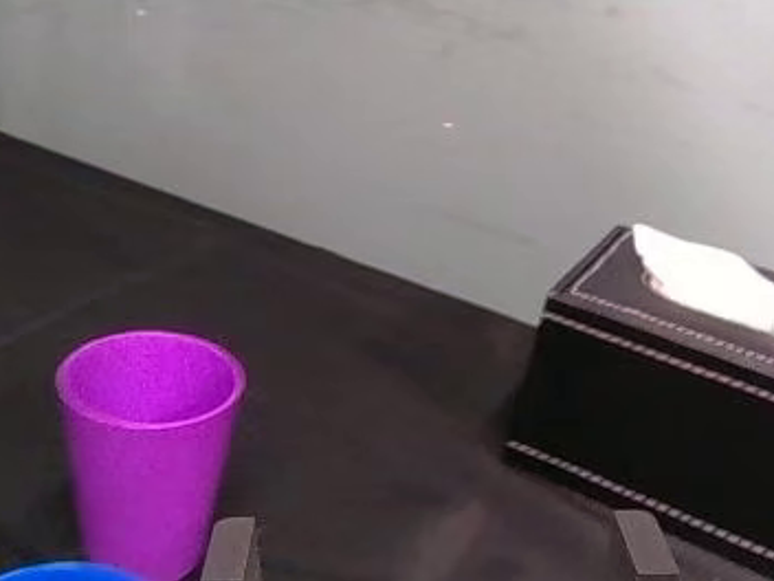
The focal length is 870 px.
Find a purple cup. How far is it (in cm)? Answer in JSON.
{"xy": [148, 397], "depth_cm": 34.9}
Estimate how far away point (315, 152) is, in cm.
92.4
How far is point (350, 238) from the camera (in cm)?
93.3
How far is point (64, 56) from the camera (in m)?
1.064
